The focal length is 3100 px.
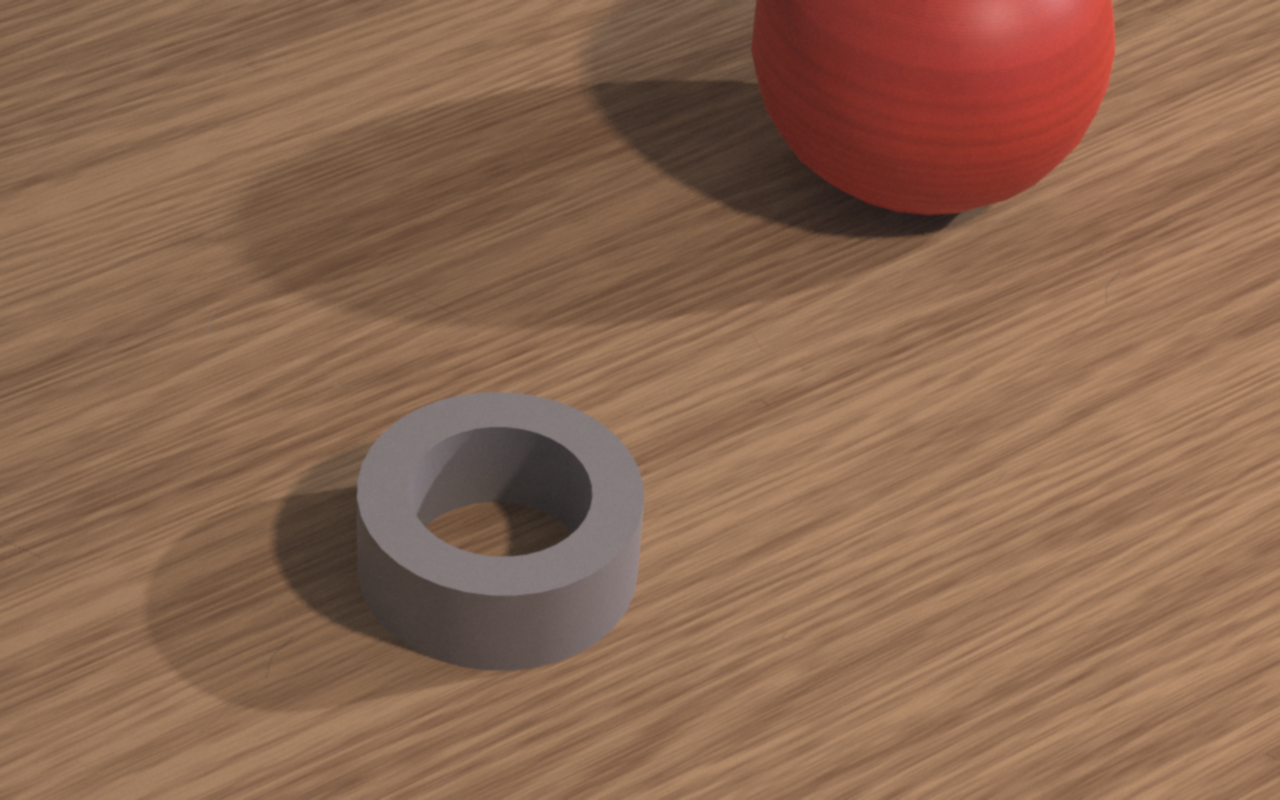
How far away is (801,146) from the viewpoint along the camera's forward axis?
2.007 feet

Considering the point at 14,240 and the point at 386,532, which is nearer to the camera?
the point at 386,532

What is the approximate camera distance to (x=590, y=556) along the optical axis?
1.738ft

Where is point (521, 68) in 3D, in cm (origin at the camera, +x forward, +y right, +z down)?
(65.9, -2.5, -7.1)

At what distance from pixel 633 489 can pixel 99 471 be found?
0.10 metres

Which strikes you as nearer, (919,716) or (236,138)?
(919,716)

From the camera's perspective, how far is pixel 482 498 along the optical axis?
563 millimetres

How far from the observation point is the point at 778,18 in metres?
0.60

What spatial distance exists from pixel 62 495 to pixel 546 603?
0.316 feet

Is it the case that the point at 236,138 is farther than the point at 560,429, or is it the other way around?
the point at 236,138

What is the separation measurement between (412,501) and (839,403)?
0.09 meters

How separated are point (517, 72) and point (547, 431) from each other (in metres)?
0.13

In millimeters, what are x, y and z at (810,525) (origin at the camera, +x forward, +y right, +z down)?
(565, 31, 23)

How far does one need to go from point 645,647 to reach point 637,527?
0.02 meters

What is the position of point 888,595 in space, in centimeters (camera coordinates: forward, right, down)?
(55.4, 4.4, 3.5)

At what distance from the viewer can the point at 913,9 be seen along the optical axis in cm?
58.5

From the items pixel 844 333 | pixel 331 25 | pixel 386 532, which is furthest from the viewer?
pixel 331 25

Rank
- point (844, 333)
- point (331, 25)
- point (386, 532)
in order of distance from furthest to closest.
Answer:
point (331, 25) > point (844, 333) > point (386, 532)

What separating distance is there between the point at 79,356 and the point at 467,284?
77 millimetres

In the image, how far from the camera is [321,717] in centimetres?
52.5

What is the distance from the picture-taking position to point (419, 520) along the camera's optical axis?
1.750 feet

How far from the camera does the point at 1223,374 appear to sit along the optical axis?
1.975ft

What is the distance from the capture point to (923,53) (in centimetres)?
58.5
